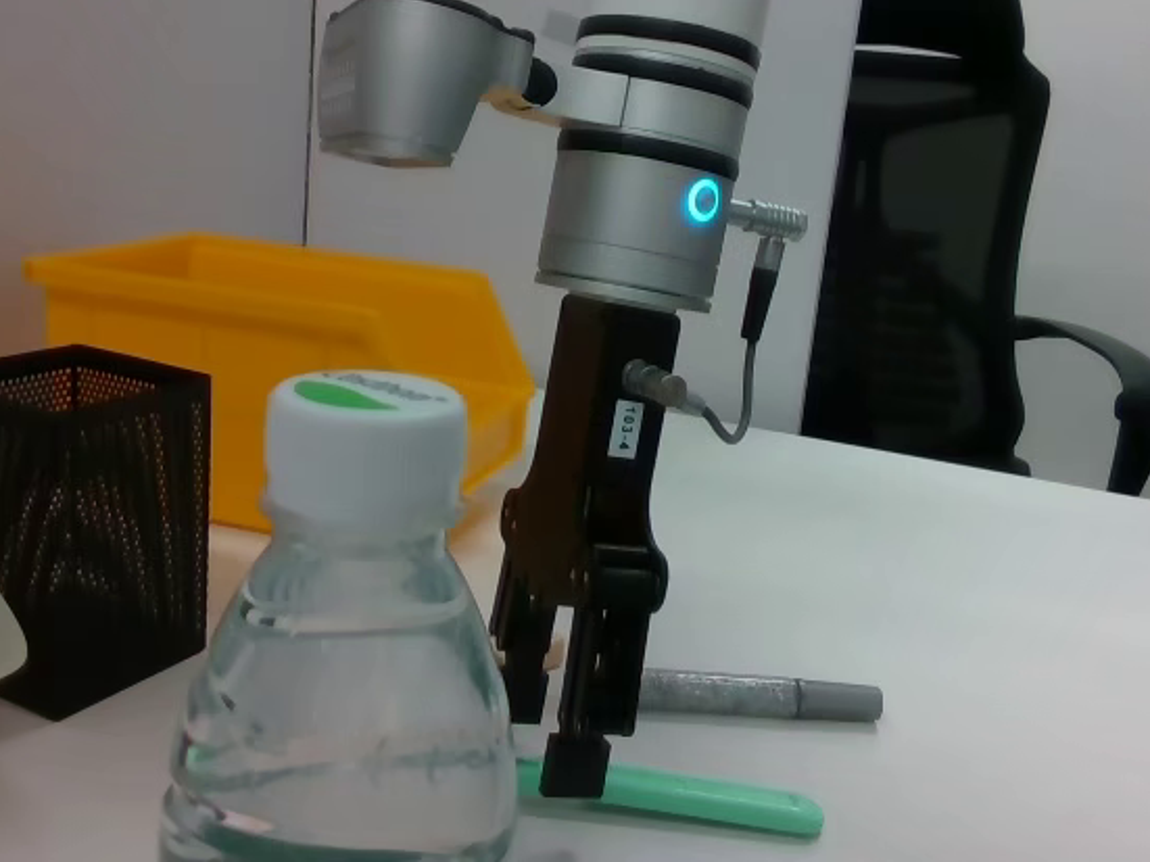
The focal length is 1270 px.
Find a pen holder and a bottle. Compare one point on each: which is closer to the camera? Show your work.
Pen holder: at (69, 489), depth ~ 41.8 cm
Bottle: at (351, 696), depth ~ 20.0 cm
Depths: 20.0 < 41.8
Closer: bottle
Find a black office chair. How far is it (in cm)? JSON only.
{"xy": [942, 195], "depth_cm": 186.5}
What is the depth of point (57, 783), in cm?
39.5
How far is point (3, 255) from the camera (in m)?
0.661
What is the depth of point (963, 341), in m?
1.861
